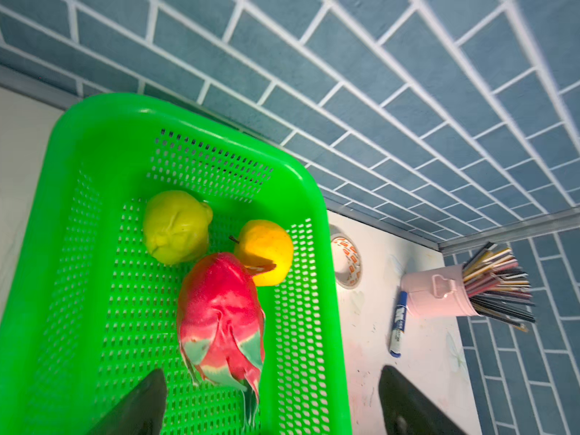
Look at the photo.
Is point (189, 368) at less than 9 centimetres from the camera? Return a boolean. false
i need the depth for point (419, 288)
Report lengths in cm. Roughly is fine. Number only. 51
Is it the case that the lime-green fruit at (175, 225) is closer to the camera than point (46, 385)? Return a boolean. false
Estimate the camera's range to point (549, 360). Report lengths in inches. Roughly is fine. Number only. 22
